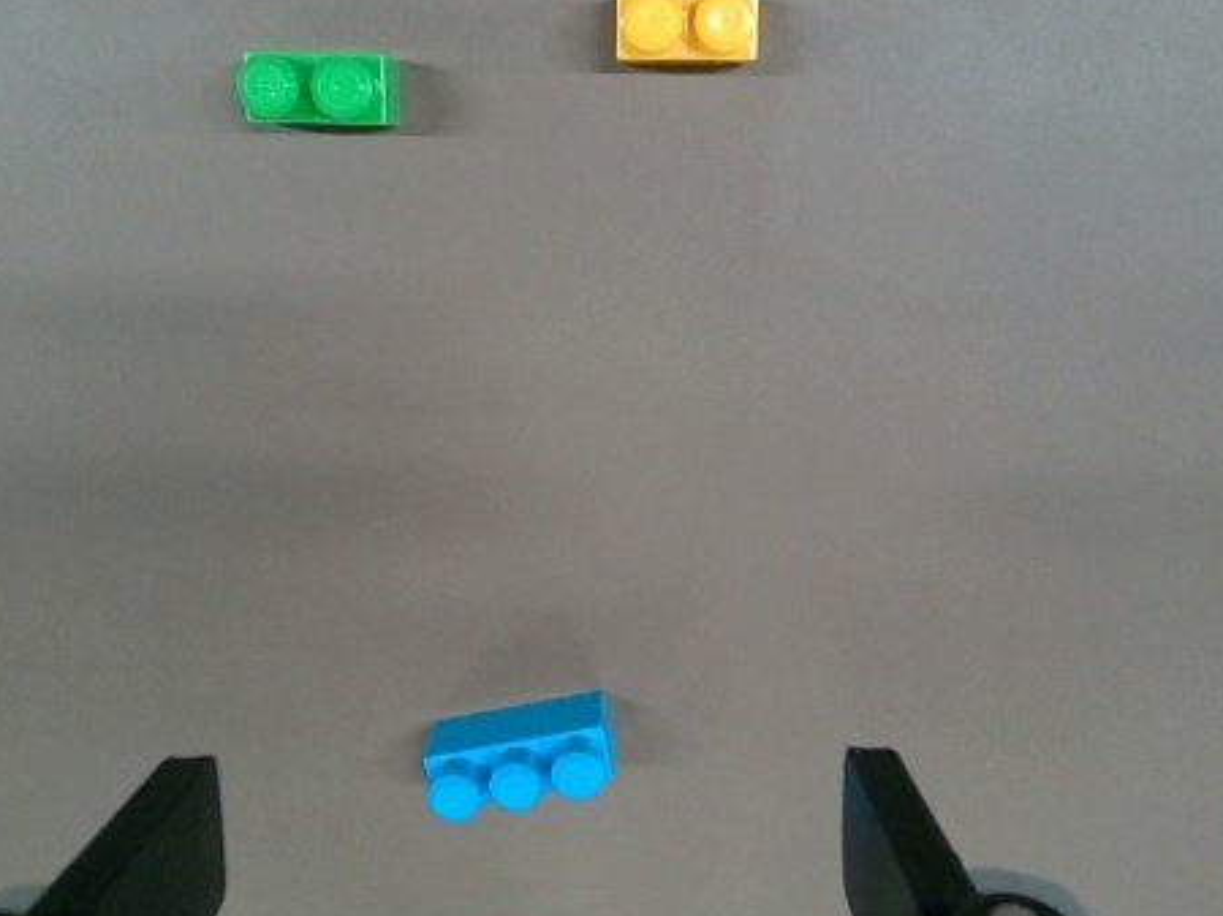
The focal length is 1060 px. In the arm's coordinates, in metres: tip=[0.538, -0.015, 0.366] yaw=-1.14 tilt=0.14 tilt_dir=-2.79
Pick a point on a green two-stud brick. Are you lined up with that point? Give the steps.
Green two-stud brick: at (319, 85)
Spot straight below the gripper: (590, 327)
Gap right in the picture ≈ -0.114 m
Gap up in the picture ≈ 0.118 m
Picture right, in the arm's axes = (cos(yaw), sin(yaw)) = (cos(-1.14), sin(-1.14)) = (0.418, -0.909)
Picture up, in the arm's axes = (-sin(yaw), cos(yaw)) = (0.909, 0.418)
Move = gap right × picture right + gap up × picture up = -0.114 × (0.418, -0.909) + 0.118 × (0.909, 0.418) = (0.060, 0.153) m
New position = tip + move = (0.538, -0.015) + (0.060, 0.153) = (0.598, 0.138) m
Length of the move = √(0.060² + 0.153²) = 0.164 m
Lined up (within 0.02 m)? 0.164 ≥ 0.02, so no
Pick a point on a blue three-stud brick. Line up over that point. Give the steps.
Blue three-stud brick: at (517, 754)
Spot straight below the gripper: (590, 327)
Gap right in the picture ≈ -0.042 m
Gap up in the picture ≈ -0.216 m
Picture right, in the arm's axes = (cos(yaw), sin(yaw)) = (cos(-1.14), sin(-1.14)) = (0.418, -0.909)
Picture up, in the arm's axes = (-sin(yaw), cos(yaw)) = (0.909, 0.418)
Move = gap right × picture right + gap up × picture up = -0.042 × (0.418, -0.909) + (-0.216) × (0.909, 0.418) = (-0.214, -0.052) m
New position = tip + move = (0.538, -0.015) + (-0.214, -0.052) = (0.324, -0.067) m
Length of the move = √((-0.214)² + (-0.052)²) = 0.220 m
Lined up to begin with (within 0.02 m)? 0.220 ≥ 0.02, so no
